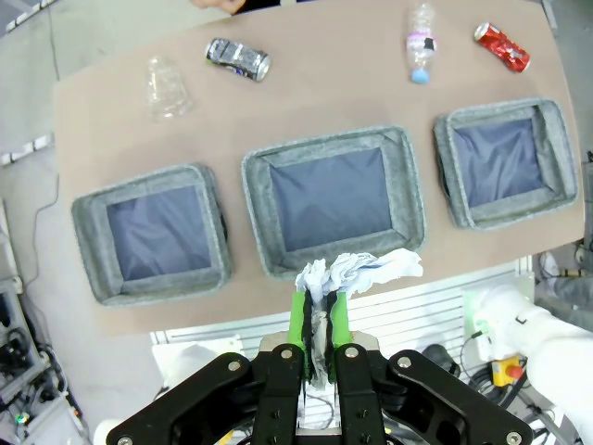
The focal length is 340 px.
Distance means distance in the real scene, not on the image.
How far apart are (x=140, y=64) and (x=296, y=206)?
0.438 m

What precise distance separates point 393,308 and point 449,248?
23.8 centimetres

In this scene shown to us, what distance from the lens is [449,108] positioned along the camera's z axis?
1.937 ft

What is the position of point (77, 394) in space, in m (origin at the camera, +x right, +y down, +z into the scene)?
(-1.461, 1.099, 1.671)

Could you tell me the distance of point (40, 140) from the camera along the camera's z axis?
140.8 cm

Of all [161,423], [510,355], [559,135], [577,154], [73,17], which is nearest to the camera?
[161,423]

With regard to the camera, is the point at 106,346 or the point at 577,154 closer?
the point at 577,154

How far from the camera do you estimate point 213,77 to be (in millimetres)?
587

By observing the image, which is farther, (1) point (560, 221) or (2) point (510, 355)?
(2) point (510, 355)

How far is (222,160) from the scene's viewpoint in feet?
2.001

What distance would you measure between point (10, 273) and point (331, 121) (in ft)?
6.685

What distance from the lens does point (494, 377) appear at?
779 millimetres

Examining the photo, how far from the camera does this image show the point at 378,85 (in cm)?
58.7

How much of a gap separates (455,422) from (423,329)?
80.8 centimetres

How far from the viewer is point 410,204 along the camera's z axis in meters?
0.575

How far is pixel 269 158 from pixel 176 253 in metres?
0.258

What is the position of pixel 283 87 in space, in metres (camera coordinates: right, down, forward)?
(-0.028, -0.260, 0.590)

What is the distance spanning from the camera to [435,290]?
0.787 meters

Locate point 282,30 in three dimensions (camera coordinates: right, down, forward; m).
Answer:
(-0.033, -0.381, 0.573)

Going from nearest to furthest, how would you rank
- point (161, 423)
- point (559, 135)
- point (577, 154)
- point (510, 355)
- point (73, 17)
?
point (161, 423)
point (559, 135)
point (577, 154)
point (510, 355)
point (73, 17)

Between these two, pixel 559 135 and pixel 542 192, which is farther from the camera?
pixel 542 192

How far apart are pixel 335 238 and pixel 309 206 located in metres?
0.079

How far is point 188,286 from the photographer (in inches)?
24.93
